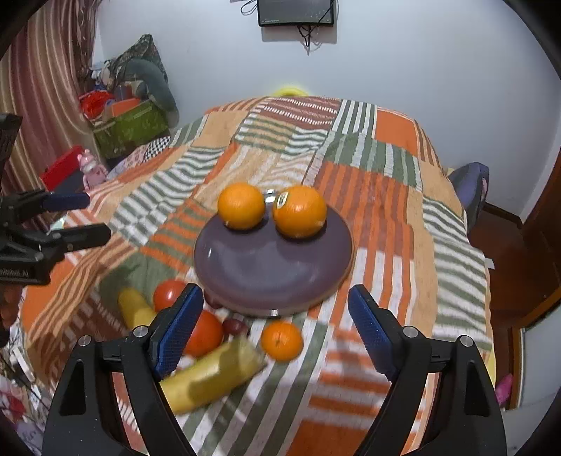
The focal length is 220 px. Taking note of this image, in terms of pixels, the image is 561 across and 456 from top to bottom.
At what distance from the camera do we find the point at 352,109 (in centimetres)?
48.6

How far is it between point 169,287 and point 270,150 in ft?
1.112

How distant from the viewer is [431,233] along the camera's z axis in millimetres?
264

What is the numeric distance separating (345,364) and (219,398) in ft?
0.385

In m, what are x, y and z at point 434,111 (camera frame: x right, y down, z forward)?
(0.916, -0.695, 0.840)

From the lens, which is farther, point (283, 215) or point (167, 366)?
point (283, 215)

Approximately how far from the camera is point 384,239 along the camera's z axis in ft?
0.845

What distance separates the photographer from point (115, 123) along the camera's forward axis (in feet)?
3.236

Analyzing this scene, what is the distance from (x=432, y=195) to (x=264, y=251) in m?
0.335

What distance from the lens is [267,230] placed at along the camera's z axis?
0.945 ft

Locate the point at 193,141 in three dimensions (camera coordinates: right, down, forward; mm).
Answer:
(-202, -227, 483)

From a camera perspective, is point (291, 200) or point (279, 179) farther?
point (279, 179)

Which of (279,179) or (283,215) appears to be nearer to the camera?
(283,215)

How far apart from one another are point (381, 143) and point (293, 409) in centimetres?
48.5

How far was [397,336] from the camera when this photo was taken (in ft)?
0.216

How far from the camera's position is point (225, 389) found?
14.2 centimetres

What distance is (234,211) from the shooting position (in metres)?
0.266
